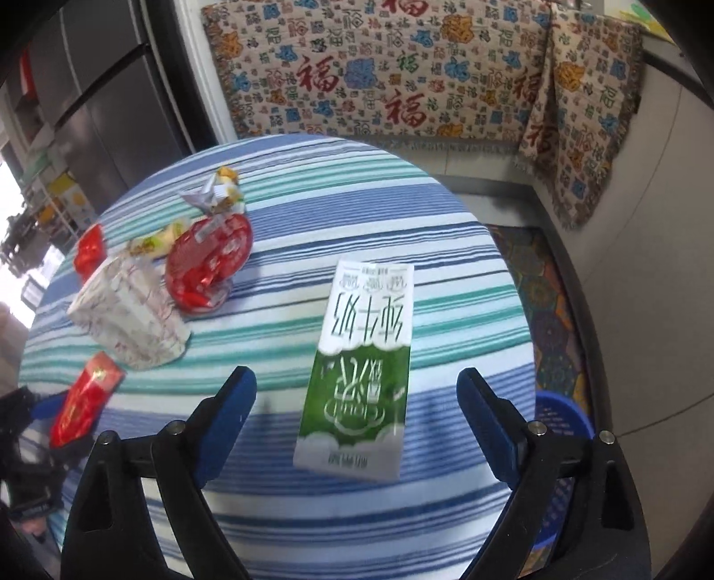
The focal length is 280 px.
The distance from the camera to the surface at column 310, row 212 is 248 mm.
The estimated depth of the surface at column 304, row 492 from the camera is 122 mm.
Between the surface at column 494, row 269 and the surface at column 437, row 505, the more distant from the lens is the surface at column 494, row 269.
